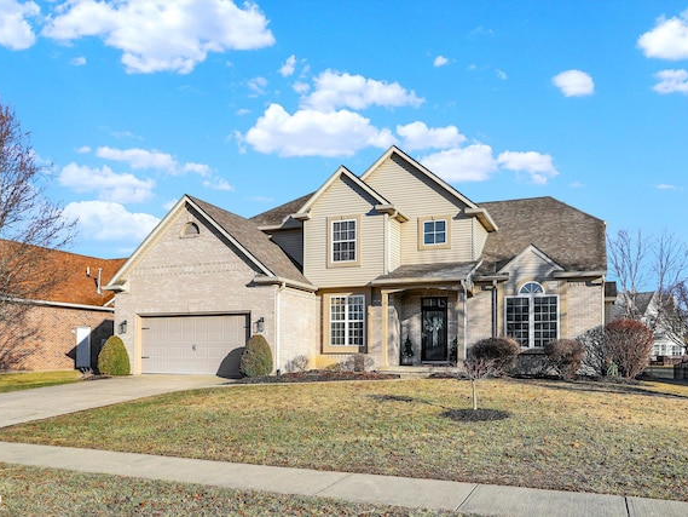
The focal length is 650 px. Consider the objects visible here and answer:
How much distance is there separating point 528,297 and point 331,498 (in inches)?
685

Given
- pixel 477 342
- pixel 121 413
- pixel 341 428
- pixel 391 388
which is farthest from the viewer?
pixel 477 342

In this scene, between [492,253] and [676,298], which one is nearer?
[492,253]

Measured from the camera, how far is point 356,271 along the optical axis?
25.2m

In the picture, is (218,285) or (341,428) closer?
(341,428)

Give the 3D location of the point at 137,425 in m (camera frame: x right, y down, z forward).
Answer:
(-4.15, 3.35, 13.15)

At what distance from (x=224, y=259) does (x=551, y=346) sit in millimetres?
11947

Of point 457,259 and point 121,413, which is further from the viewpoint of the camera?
point 457,259

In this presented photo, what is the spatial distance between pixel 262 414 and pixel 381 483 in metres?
6.06

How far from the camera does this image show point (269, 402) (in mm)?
15468

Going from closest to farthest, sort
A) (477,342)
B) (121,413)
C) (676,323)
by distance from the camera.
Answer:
(121,413) → (477,342) → (676,323)

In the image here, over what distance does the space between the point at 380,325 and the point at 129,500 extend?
17173mm

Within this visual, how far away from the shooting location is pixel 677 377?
88.5 feet

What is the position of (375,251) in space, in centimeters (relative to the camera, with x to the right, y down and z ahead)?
(120, -28, 2481)

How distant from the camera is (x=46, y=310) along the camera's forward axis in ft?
94.5

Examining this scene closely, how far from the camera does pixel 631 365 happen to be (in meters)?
20.9

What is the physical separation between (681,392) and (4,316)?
23.3 m

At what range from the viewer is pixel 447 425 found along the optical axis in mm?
11932

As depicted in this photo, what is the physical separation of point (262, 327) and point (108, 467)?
13.5 m

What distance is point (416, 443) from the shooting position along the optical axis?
34.8 ft

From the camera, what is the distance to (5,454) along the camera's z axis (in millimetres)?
10816

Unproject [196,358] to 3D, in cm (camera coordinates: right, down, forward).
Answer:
(-552, 375, 2450)

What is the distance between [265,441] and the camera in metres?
11.2
